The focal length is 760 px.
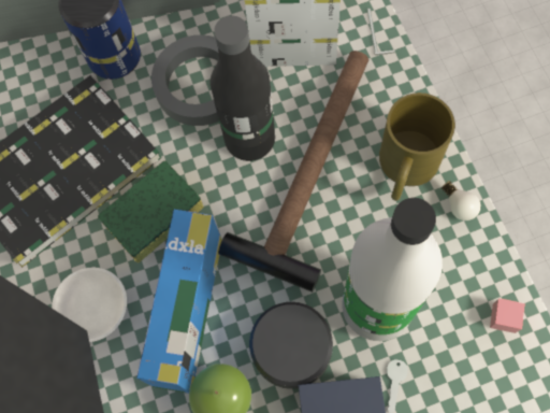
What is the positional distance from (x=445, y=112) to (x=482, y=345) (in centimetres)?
24.7

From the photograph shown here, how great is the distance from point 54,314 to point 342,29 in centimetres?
50.8

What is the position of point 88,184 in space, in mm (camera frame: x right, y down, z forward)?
(-210, -25, 854)

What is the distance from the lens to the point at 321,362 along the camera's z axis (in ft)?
2.500

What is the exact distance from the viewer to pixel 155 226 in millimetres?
820

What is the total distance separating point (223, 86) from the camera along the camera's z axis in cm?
72.8

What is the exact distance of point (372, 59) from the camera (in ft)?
2.988

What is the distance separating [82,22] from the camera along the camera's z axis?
0.802m

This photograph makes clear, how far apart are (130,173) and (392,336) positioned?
0.339 m

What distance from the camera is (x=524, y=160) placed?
1.630m

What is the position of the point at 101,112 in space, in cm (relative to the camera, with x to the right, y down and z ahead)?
(-20.3, -11.0, 88.3)

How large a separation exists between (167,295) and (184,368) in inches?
2.79

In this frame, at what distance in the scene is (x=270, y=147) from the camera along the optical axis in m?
0.869

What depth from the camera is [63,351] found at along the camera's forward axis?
61.0cm

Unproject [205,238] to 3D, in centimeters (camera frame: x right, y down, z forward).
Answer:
(-6.8, 3.1, 75.0)

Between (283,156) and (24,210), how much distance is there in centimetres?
29.7

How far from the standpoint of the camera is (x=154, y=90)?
0.882 m
